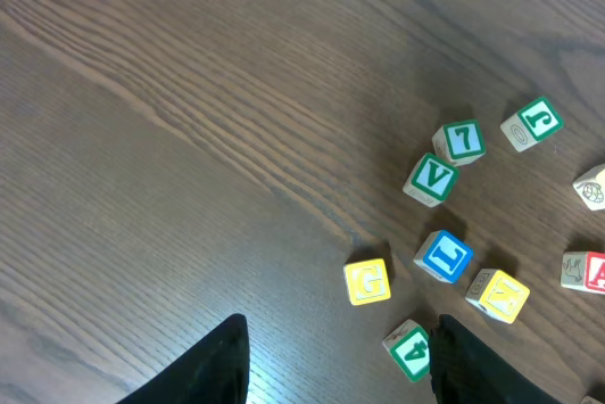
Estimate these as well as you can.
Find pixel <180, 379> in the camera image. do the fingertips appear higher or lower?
higher
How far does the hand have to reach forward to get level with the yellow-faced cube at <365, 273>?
155 millimetres
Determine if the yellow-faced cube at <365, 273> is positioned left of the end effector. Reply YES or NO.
NO
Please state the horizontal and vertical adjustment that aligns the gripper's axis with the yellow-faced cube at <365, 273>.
21 millimetres right; 95 millimetres down
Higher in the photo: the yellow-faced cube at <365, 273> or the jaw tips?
the yellow-faced cube at <365, 273>
